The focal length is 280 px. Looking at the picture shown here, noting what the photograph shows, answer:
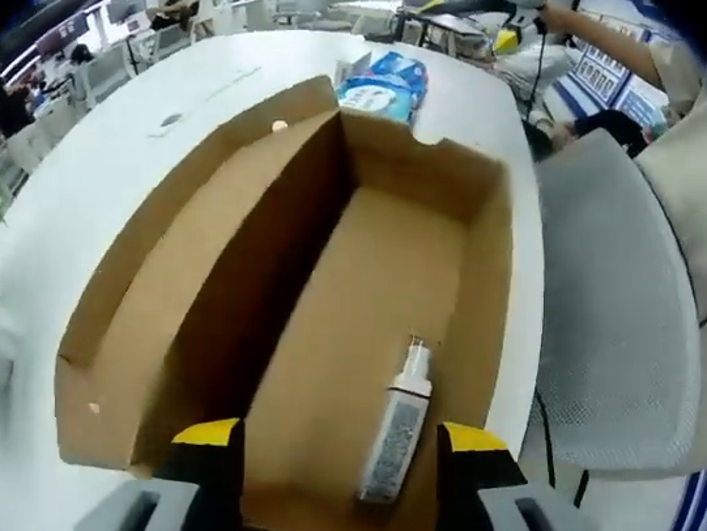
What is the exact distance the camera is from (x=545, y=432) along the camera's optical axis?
0.556 ft

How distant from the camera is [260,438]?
16.1 cm

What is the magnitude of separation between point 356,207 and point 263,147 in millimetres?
109

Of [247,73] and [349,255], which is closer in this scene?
[349,255]

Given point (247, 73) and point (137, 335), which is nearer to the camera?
point (137, 335)

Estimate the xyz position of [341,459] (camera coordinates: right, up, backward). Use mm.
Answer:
(-7, -135, -159)

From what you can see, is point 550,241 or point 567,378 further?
point 550,241

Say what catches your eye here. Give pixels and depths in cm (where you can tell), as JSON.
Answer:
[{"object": "brown cardboard shoe box", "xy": [303, 349], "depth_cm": 19.8}, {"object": "white table", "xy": [107, 153]}, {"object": "small white pump bottle", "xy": [399, 429], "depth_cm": 14.9}, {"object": "grey chair", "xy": [617, 310]}]

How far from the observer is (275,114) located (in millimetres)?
243

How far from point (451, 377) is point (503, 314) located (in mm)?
60

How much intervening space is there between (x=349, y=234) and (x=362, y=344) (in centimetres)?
10.1

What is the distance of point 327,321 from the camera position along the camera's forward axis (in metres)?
0.211

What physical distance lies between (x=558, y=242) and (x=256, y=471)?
413 mm

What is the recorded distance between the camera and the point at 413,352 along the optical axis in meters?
0.185

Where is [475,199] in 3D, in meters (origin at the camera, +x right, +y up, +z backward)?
(0.114, 0.065, -0.238)

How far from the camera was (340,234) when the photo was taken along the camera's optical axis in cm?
25.2

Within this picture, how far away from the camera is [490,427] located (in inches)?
7.05

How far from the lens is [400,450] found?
142 millimetres
